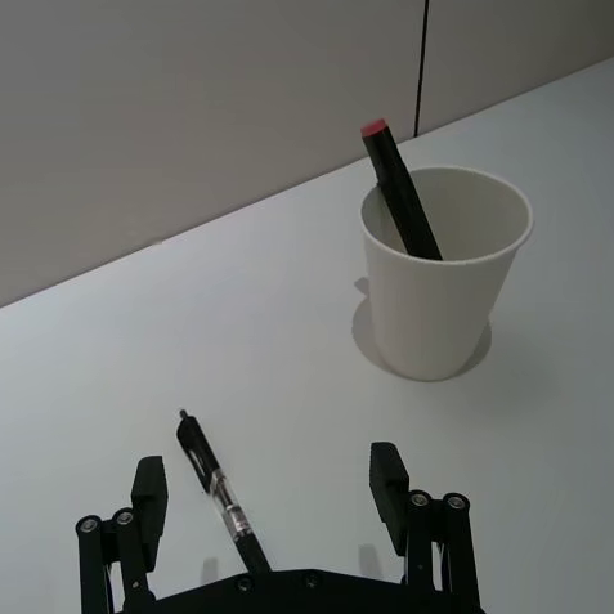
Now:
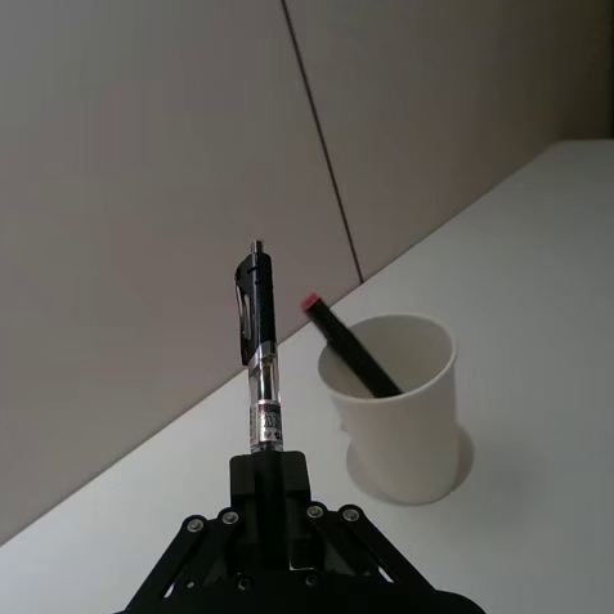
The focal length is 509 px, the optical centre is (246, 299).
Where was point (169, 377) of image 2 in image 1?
[179, 185]
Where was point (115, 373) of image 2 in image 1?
[120, 165]
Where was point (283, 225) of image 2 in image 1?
[352, 38]
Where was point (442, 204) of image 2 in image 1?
[535, 65]
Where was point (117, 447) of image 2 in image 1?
[109, 246]
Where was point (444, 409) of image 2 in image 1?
[491, 291]
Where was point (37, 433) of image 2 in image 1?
[25, 209]
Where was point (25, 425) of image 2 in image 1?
[12, 197]
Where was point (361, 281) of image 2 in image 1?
[416, 134]
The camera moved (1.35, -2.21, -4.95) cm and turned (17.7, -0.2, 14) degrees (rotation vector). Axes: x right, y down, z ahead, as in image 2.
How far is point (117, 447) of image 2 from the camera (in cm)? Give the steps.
Match in image 1: (109, 246)
Lens distortion: small
Without the rotation = (109, 246) rotated by (-17.7, 0.2, -14) degrees = (118, 439)
Disparity in y = 439 − 447 = -8 px, too small to triangulate
Estimated depth ≈ 49.1 cm
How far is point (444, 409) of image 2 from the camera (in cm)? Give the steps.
Match in image 1: (491, 291)
Lens distortion: small
Without the rotation = (491, 291) rotated by (-17.7, 0.2, -14) degrees = (509, 388)
Disparity in x = 509 − 444 = 65 px
Pixels from centre = 509 − 246 = 263 px
Depth = (focal length × move right − pixels from centre × move ahead) ÷ disparity = (509 × 1.35 − 263 × (-4.95)) ÷ 65 = (687.15 − (-1301.85)) ÷ 65 = 1989 ÷ 65 = 30.6 cm
